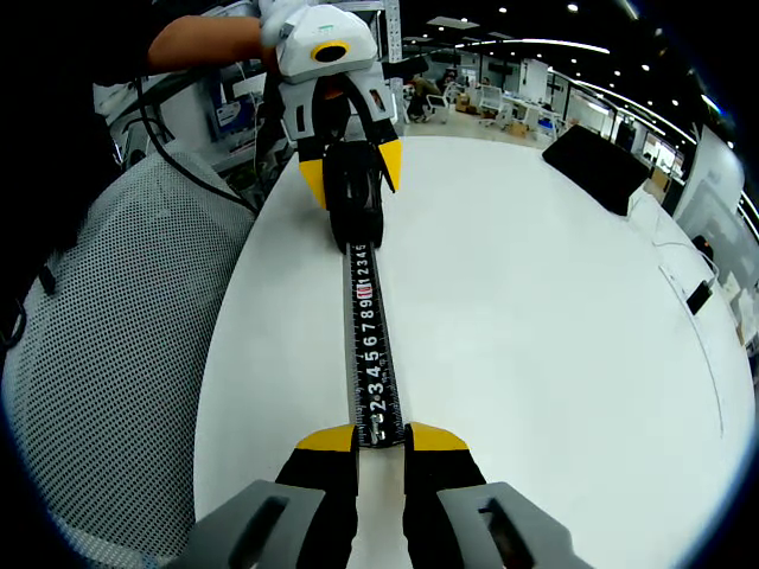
[INFO] the tape measure at pixel 375,390_width (centimeters): 2.3
[INFO] the tape measure at pixel 375,390 range from camera (centimeters): 13.2
